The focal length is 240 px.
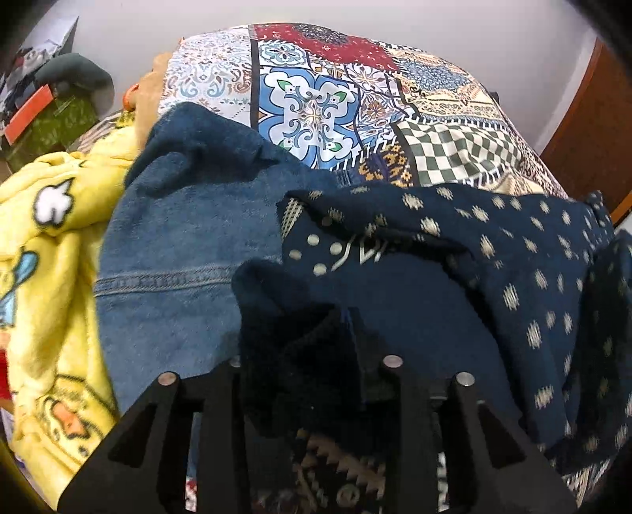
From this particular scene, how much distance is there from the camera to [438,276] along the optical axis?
0.402ft

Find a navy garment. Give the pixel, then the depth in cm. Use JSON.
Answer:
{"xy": [513, 257], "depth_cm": 10.6}

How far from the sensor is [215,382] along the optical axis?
6.9cm

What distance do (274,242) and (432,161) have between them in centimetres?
17.2

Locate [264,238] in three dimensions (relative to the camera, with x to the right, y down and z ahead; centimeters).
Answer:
(-4.0, -1.2, 17.9)

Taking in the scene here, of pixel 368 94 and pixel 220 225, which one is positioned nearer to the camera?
pixel 220 225

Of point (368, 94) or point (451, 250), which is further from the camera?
point (368, 94)

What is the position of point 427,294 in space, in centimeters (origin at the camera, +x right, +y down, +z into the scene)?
(5.9, 2.1, 11.9)

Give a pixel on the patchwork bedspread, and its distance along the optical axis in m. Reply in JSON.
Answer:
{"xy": [311, 106], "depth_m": 0.237}

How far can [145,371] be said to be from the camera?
10.7cm

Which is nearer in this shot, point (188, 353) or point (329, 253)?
point (188, 353)

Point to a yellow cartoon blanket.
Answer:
[40, 257]

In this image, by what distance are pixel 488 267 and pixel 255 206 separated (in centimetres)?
17.1

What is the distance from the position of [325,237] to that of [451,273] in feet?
0.286

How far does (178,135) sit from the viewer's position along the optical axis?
13.6 centimetres

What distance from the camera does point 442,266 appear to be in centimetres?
12.5

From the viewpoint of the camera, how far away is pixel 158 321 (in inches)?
4.86

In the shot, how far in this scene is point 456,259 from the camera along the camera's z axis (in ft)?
0.391

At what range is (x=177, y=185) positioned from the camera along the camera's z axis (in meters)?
0.154

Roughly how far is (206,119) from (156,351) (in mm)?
159
